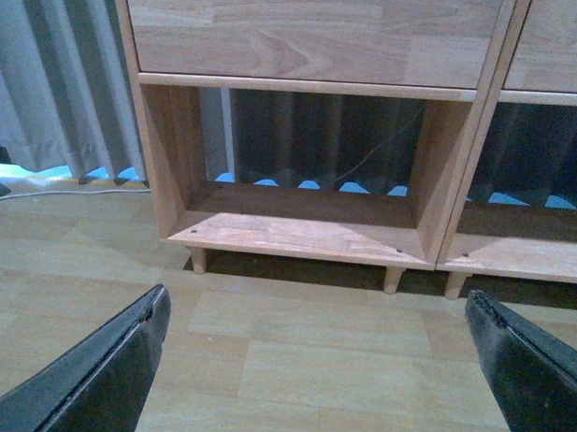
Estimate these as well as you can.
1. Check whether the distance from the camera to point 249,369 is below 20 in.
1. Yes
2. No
2
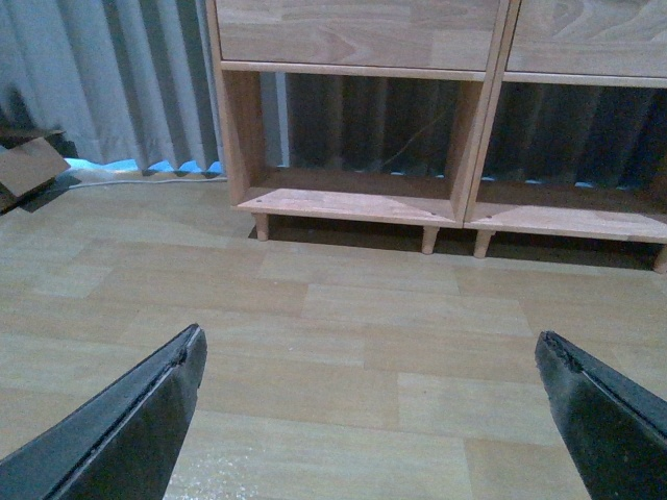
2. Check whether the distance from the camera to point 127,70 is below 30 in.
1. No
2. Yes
1
